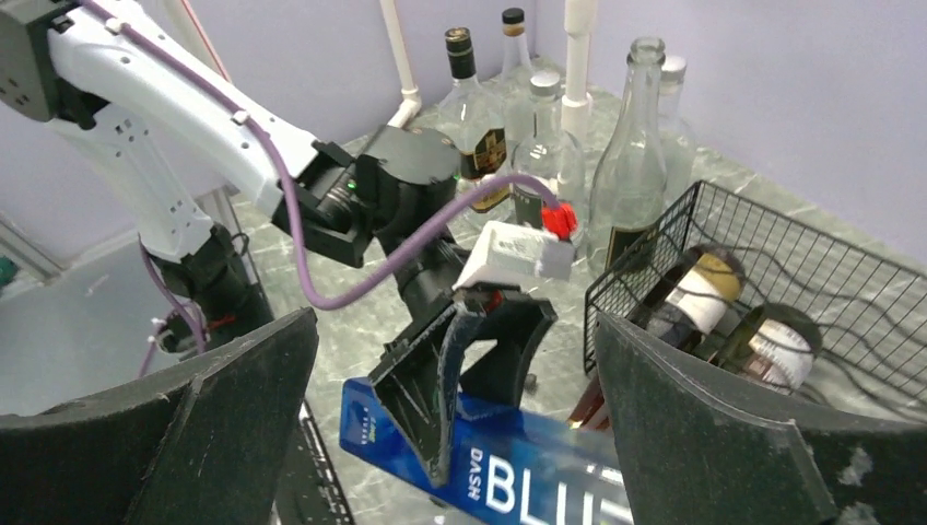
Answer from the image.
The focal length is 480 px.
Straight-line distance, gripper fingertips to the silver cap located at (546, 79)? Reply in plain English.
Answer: Right now, the silver cap located at (546, 79) is 42.3 centimetres from the gripper tips.
